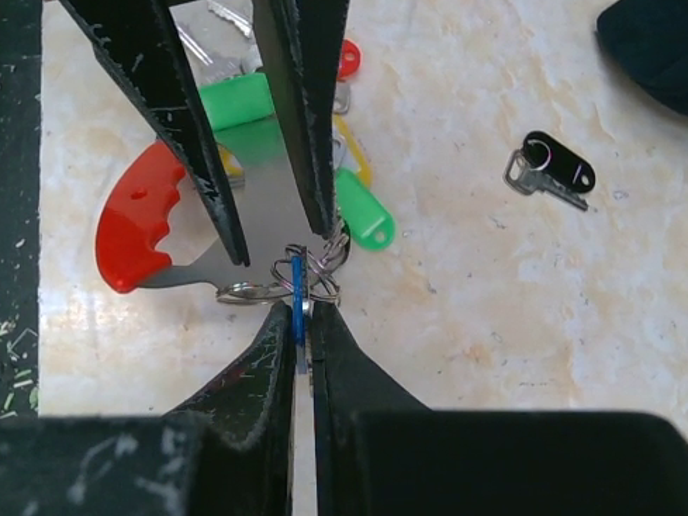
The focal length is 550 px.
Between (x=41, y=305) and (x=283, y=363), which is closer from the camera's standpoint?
(x=283, y=363)

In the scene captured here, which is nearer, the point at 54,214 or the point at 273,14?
the point at 273,14

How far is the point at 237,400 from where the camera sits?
83mm

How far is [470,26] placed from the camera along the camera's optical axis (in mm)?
317

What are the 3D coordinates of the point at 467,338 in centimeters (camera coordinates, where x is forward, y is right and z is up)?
(28.6, 6.3, -4.1)

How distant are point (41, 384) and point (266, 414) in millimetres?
205

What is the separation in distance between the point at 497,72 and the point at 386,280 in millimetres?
140

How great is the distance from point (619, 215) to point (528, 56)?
0.106m

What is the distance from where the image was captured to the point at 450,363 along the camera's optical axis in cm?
28.1

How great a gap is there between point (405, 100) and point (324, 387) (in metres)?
0.237

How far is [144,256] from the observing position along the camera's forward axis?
17.3 cm

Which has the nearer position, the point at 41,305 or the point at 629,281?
the point at 41,305

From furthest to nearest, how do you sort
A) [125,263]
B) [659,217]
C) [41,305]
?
[659,217]
[41,305]
[125,263]

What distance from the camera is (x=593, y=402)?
296mm

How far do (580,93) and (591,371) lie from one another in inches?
6.34

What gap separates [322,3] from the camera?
11.4 cm

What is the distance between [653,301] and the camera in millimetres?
315

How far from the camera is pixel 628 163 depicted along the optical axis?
326 mm

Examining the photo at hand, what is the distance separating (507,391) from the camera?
0.938 ft

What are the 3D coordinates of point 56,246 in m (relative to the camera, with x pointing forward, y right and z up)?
(0.247, -0.132, 0.005)

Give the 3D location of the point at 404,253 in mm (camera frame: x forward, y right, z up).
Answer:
(285, 31, 2)

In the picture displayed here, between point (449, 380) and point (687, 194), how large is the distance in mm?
189

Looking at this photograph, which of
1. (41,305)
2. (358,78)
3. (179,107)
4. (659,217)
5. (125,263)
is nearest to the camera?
(179,107)
